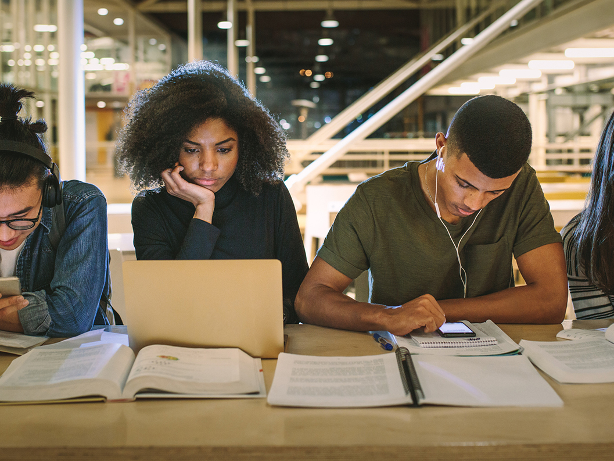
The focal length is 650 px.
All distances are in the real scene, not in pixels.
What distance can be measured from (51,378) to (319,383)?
459mm

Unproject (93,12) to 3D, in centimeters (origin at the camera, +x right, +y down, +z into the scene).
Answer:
(-463, -472, 1401)

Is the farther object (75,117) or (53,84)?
(53,84)

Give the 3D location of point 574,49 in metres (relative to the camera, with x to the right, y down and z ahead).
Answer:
(3.38, -2.29, 8.20)

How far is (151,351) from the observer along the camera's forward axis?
122 centimetres

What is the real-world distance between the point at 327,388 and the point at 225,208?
90cm

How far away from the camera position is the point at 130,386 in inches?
41.5

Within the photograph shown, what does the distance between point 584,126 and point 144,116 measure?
11.5 meters

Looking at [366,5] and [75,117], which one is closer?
[75,117]

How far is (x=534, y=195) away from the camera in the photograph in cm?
175

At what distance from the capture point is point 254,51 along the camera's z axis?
15189 millimetres

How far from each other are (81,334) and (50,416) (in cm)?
53

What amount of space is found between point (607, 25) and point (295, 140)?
361cm

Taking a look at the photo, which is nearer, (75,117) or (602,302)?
(602,302)

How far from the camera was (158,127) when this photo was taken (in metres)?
1.85

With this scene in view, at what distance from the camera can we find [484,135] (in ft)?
4.75

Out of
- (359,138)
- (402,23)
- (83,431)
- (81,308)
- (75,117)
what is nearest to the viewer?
(83,431)

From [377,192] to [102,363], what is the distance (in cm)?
89

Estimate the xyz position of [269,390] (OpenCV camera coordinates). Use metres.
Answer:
(-0.06, 0.27, 1.07)

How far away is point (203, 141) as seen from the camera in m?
1.75

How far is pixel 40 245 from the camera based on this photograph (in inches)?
64.0

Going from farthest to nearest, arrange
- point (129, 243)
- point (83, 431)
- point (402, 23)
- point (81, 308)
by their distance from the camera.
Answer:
point (402, 23) > point (129, 243) > point (81, 308) > point (83, 431)

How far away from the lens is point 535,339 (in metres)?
1.41
